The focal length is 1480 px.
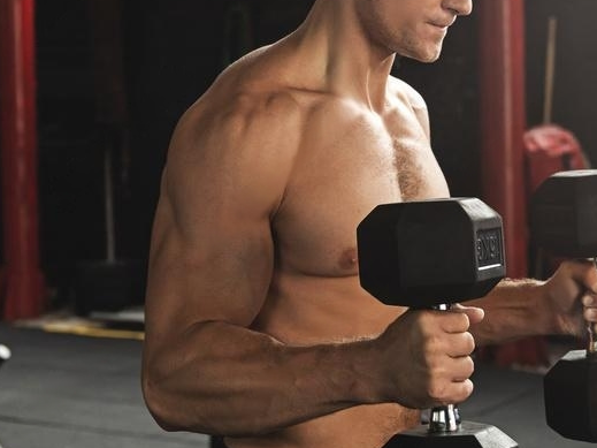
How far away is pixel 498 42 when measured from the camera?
543cm

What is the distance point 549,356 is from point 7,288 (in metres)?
2.55

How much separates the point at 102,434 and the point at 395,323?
138 inches

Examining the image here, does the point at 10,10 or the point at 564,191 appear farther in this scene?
the point at 10,10

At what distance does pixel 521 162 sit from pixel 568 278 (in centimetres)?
382

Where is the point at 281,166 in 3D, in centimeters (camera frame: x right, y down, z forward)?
(-2, -6, 162)

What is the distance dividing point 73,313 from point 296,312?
212 inches

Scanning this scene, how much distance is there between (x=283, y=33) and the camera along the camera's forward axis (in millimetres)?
6597

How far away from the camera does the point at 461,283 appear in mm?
1383

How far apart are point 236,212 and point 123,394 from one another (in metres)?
3.86

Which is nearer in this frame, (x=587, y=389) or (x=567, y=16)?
(x=587, y=389)

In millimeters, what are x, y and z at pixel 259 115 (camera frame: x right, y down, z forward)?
(-43, -118, 1621)

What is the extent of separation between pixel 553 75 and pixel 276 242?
4.58 m

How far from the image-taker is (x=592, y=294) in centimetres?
175

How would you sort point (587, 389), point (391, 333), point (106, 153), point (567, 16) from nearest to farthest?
1. point (391, 333)
2. point (587, 389)
3. point (567, 16)
4. point (106, 153)

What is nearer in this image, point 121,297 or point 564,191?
point 564,191

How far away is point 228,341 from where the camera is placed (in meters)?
1.54

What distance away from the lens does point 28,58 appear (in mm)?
6670

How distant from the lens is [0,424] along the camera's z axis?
4.96m

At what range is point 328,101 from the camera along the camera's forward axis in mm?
1700

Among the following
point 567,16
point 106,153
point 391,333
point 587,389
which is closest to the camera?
point 391,333

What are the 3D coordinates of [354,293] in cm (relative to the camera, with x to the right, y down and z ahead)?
(7, 8, 173)

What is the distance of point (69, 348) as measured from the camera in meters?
6.25
